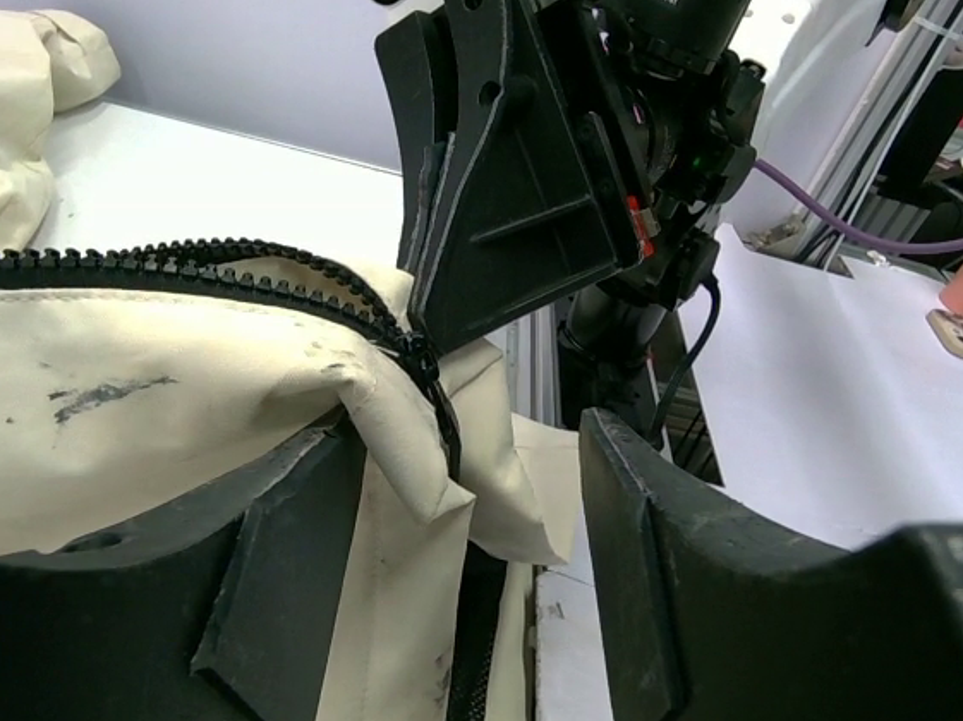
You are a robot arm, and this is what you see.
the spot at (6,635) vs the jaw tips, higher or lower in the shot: lower
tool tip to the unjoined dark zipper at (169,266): 0.068 m
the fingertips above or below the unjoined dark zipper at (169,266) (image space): below
